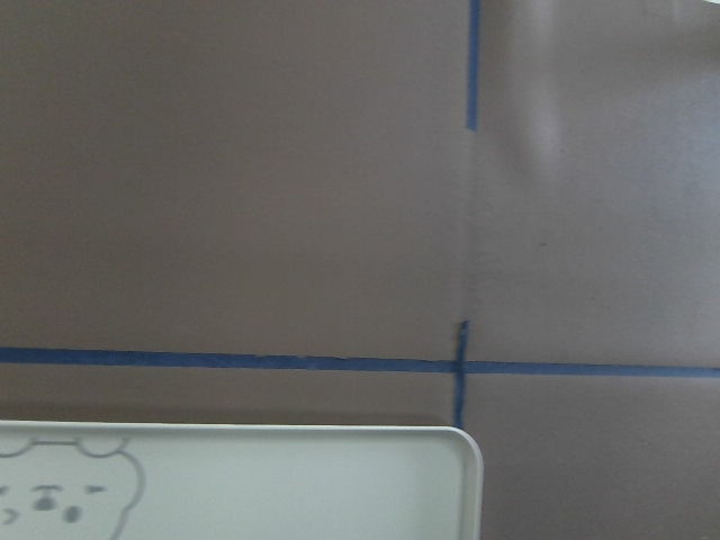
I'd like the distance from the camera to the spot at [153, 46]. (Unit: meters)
Close to 0.388 meters.
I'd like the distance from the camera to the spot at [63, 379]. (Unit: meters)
Close to 0.345 meters.
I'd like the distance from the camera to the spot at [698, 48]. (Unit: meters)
Close to 0.561 meters.
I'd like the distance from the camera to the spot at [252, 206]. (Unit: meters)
Close to 0.397 meters.
